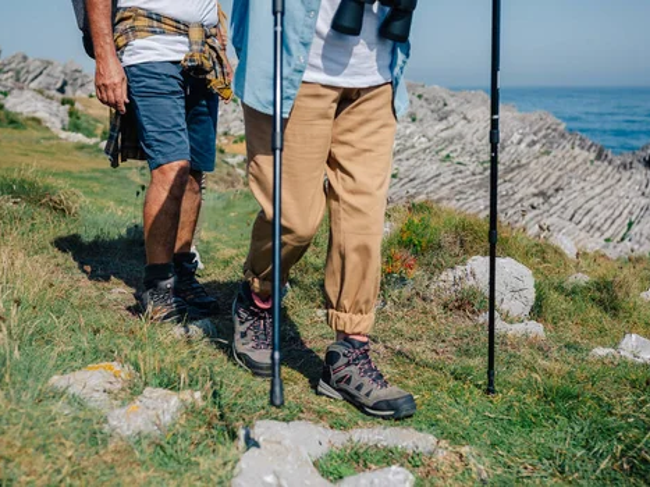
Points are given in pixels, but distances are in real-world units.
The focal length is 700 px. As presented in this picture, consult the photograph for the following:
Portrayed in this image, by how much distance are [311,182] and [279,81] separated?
0.52 metres

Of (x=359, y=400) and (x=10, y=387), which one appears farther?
(x=359, y=400)

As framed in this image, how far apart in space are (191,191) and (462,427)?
7.50 ft

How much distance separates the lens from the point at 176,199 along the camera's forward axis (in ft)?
12.7

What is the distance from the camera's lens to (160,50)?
3.73 metres

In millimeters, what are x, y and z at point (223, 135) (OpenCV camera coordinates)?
(-3902, -4141, 26742)

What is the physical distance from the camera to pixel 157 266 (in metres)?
3.94

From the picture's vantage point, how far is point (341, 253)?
3087 millimetres

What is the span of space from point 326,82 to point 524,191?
40.4ft

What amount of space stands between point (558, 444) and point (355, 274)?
3.49 feet

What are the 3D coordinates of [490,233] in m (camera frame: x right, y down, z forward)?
(0.78, -0.05, 3.31)

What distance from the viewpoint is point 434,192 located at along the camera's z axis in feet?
44.3

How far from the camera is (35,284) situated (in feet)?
12.0

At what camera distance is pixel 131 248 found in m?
5.79

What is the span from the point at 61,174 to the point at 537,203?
9009 millimetres

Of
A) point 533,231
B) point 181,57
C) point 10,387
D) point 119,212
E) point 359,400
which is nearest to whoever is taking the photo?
point 10,387

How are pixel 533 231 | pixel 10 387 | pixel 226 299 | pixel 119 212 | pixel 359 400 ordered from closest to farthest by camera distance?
pixel 10 387 → pixel 359 400 → pixel 226 299 → pixel 119 212 → pixel 533 231

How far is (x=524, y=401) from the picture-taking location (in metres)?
3.21

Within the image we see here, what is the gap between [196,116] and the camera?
424cm

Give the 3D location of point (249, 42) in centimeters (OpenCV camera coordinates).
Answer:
(-32, -86, 299)

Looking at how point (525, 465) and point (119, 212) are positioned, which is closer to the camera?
point (525, 465)

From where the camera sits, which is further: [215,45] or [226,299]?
[226,299]

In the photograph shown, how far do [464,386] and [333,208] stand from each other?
3.57 ft
